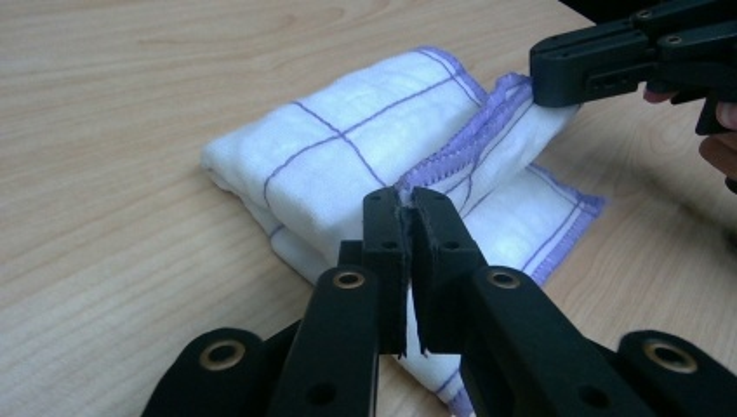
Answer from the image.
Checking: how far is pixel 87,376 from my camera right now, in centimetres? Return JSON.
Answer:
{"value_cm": 10.7}
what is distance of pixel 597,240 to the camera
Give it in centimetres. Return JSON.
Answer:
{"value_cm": 19.3}
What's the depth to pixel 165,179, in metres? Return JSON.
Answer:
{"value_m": 0.153}
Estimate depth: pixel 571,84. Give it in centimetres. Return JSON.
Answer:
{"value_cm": 15.5}
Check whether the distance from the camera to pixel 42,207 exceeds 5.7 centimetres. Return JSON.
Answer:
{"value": true}
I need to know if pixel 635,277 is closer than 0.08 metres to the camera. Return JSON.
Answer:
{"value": false}
